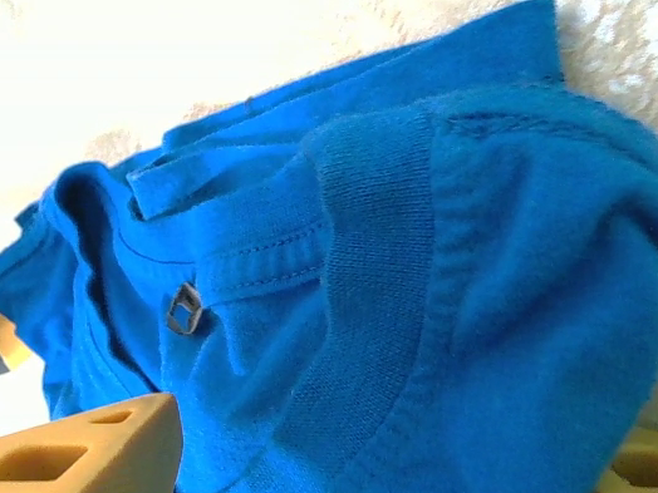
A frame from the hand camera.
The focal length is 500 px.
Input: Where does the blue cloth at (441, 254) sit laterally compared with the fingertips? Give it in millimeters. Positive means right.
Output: 14
